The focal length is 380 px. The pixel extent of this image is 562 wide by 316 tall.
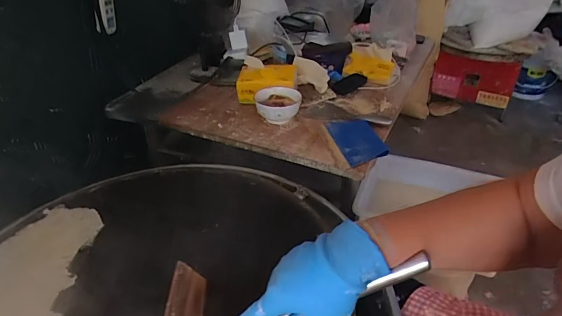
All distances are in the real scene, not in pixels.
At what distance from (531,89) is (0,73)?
225.4 centimetres

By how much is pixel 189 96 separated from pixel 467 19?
4.197ft

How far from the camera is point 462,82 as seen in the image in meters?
1.87

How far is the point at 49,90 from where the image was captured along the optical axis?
1.08m

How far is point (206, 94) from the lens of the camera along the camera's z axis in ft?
3.89

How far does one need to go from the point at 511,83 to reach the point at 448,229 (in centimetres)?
173.7

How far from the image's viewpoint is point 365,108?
3.491ft

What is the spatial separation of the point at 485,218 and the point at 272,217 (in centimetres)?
39.9

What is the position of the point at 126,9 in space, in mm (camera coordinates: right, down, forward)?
(-548, -526, 1355)

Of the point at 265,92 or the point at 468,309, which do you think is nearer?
the point at 468,309

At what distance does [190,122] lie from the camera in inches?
40.62

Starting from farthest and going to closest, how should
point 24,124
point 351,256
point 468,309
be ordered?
point 24,124 > point 468,309 > point 351,256

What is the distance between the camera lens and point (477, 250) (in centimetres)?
36.0

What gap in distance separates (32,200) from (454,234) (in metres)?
1.04

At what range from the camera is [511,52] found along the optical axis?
1653 millimetres

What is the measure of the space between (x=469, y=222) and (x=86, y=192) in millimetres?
666

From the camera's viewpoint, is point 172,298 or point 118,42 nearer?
point 172,298

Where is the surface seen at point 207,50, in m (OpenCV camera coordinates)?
(-0.275, -0.404, 1.445)

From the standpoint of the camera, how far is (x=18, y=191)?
98.0 cm

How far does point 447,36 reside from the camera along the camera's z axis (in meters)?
1.77

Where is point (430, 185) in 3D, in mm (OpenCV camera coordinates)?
(404, 73, 1037)

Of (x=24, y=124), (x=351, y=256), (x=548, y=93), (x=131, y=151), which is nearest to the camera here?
(x=351, y=256)
